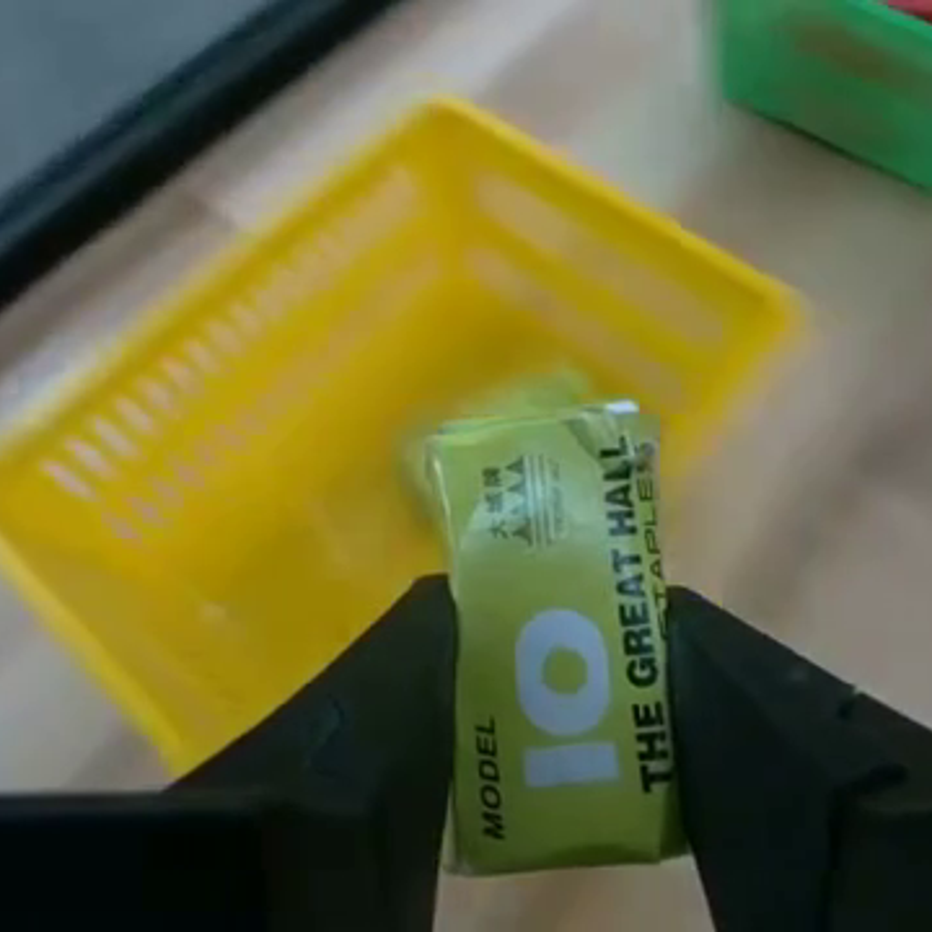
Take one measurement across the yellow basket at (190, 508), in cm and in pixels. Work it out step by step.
Physical size ≈ 15.4 cm
Opposite edges: (74, 648), (654, 212)
Size in pixels = √((654 − 74)² + (648 − 212)²) = 726 px
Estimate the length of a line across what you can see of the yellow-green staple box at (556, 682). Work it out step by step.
Physical size ≈ 5.1 cm
Opposite edges: (539, 414), (569, 866)
Size in pixels = √((569 − 539)² + (866 − 414)²) = 453 px
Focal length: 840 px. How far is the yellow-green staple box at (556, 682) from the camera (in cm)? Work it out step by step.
Distance = focal length × physical size / size in pixels = 840 × 5.1 / 453 = 9.5 cm
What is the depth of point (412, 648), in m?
0.085
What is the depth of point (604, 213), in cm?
20.1
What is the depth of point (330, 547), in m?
0.223
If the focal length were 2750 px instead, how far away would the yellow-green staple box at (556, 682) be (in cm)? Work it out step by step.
Distance = focal length × physical size / size in pixels = 2750 × 5.1 / 453 = 31.0 cm
